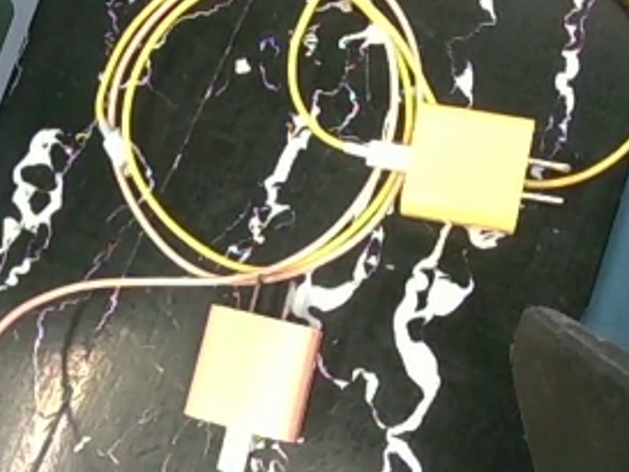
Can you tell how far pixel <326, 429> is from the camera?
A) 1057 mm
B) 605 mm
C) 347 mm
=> C
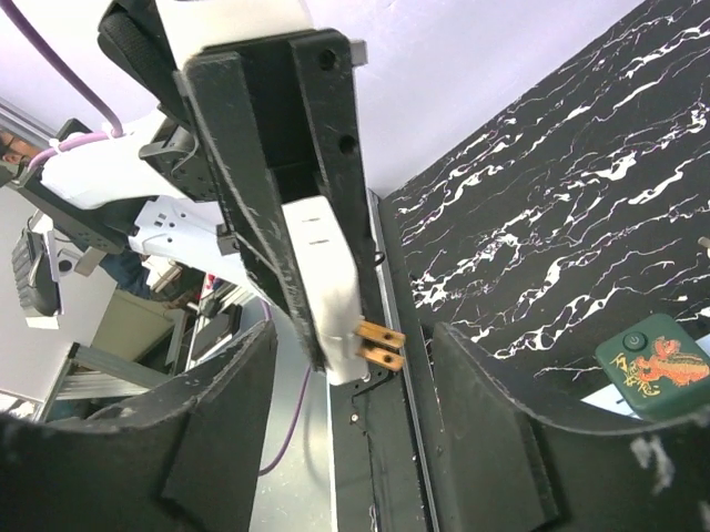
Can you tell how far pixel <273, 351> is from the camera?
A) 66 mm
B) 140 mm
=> B
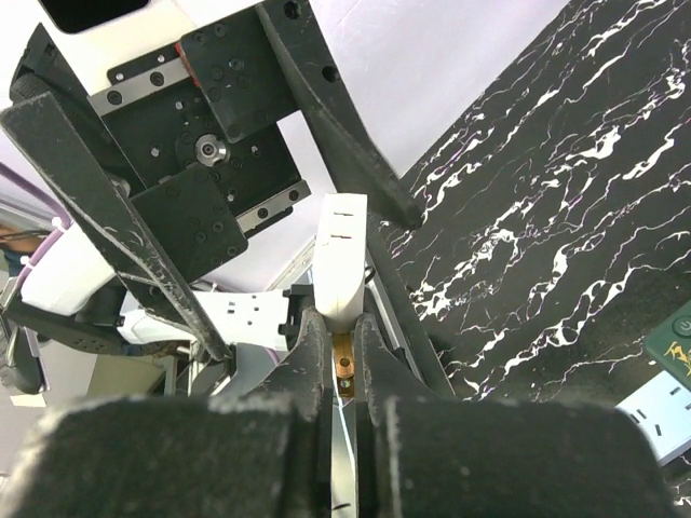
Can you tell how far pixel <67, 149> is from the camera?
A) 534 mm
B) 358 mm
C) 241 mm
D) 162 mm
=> D
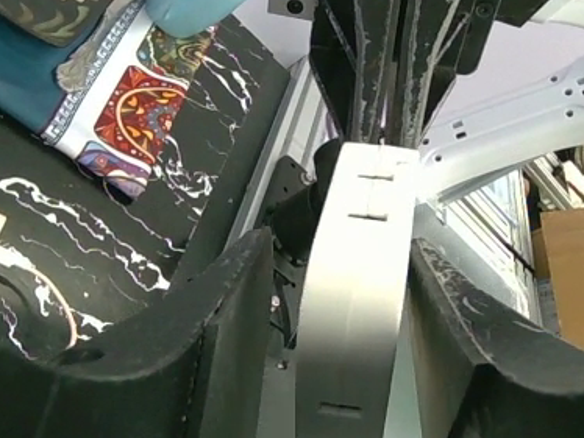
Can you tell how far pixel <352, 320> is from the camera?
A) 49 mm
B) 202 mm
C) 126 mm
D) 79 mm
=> C
